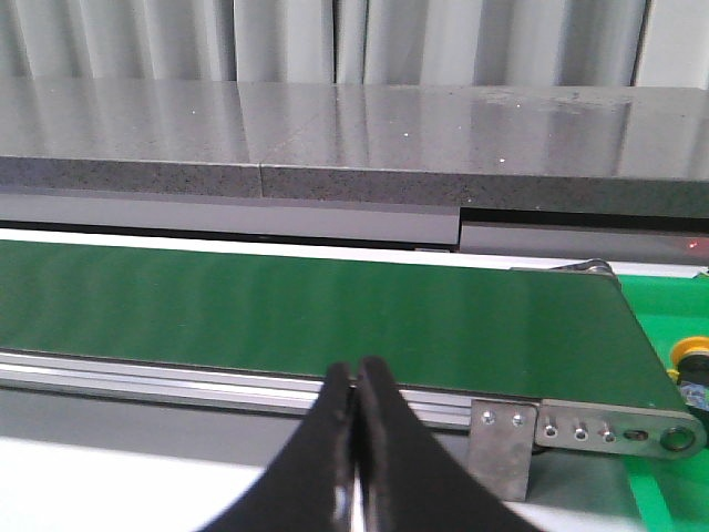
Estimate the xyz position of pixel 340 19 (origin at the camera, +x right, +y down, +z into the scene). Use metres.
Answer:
(-0.021, -0.480, 1.127)

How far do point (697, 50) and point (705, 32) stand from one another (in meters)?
0.03

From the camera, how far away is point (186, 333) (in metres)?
0.35

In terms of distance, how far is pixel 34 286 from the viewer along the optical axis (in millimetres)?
405

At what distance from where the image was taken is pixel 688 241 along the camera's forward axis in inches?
22.60

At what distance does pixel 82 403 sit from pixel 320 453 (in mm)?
380

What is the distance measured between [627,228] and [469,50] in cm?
64.9

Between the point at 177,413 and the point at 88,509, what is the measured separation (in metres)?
0.08

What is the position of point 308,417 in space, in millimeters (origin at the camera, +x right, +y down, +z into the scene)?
(-7, 27, 89)

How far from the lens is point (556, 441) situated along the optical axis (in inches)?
11.38

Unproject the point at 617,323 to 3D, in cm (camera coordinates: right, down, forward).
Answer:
(17.2, 4.5, 35.5)

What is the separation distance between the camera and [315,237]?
64.3cm

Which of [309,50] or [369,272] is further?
[309,50]

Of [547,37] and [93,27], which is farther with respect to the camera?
[93,27]

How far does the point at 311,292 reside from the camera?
395 mm

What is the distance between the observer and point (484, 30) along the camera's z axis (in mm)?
1094

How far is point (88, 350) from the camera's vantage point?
33.3 centimetres

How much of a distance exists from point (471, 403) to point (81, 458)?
248 mm

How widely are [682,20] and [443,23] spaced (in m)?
0.44

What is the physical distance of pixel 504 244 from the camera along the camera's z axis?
61.1 centimetres

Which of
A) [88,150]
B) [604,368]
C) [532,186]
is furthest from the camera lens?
[88,150]

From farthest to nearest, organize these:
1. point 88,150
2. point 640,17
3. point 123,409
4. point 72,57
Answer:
point 72,57 > point 640,17 > point 88,150 > point 123,409

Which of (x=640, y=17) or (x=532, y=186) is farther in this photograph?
(x=640, y=17)
